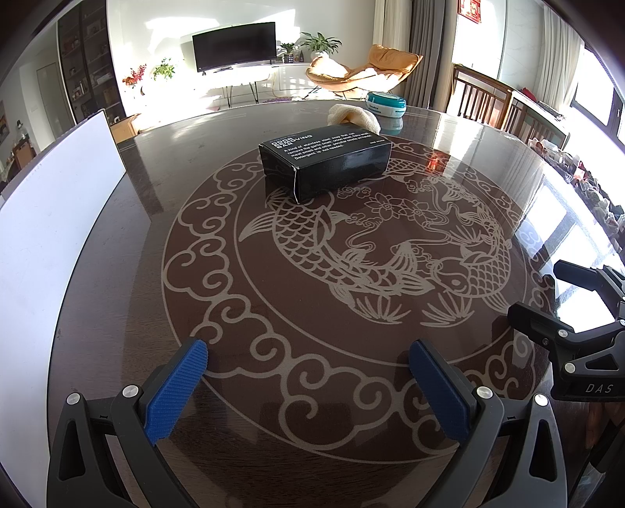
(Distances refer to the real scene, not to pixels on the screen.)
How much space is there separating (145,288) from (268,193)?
0.119 m

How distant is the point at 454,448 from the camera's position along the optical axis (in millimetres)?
78

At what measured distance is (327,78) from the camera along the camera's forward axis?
1270mm

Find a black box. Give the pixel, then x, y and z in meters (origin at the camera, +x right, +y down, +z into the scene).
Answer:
(326, 160), at (0.015, -0.080, 0.160)

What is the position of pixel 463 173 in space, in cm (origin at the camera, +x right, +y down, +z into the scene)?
(19.0, -11.8, 22.7)

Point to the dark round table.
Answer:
[117,242]

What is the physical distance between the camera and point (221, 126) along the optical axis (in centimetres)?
30.0

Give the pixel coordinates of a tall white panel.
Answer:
(51, 219)

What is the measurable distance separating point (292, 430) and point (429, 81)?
2.726 metres

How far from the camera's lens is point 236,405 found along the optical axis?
97mm

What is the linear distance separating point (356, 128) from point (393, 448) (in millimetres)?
245

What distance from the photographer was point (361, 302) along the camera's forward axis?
13.0 centimetres

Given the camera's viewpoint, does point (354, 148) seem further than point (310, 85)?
No

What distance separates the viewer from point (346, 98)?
140.0 centimetres

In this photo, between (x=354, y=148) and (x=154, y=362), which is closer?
(x=154, y=362)

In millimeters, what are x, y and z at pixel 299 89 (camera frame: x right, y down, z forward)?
(-77, -1915, 2008)

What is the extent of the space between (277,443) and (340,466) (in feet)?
0.100

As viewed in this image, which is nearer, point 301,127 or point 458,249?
point 458,249

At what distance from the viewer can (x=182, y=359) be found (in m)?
0.087

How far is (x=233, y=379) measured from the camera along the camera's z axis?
0.105 metres
